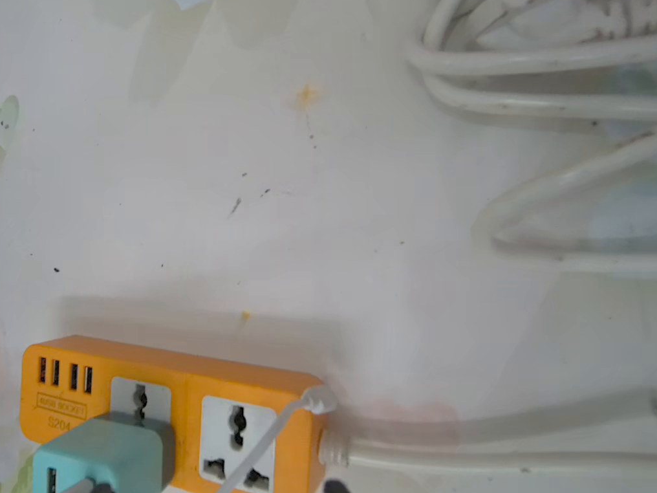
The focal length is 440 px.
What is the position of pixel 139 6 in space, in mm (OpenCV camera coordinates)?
(-109, -130, 233)

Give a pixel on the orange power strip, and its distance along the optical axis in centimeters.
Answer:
(177, 377), 18.4 centimeters

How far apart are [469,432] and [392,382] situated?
3.3 cm

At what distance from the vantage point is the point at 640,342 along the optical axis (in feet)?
0.609

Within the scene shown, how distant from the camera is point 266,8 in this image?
0.716ft

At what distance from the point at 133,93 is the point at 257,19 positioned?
0.080 m

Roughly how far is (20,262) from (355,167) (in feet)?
0.710

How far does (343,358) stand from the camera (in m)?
0.204

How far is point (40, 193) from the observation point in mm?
242

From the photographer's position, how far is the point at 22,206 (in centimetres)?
24.5

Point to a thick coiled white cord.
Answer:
[615, 46]

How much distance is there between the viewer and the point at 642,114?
0.562 feet

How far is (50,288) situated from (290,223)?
0.159 m

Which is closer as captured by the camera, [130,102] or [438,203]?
[438,203]

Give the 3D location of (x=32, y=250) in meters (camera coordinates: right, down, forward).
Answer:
(-0.188, 0.002, 0.241)

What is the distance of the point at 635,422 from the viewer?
0.606ft

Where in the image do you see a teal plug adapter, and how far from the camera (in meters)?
(104, 460), 0.144 meters

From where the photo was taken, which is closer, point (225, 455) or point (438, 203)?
point (225, 455)

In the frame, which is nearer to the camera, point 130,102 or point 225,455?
point 225,455

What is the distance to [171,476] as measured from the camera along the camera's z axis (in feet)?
0.592
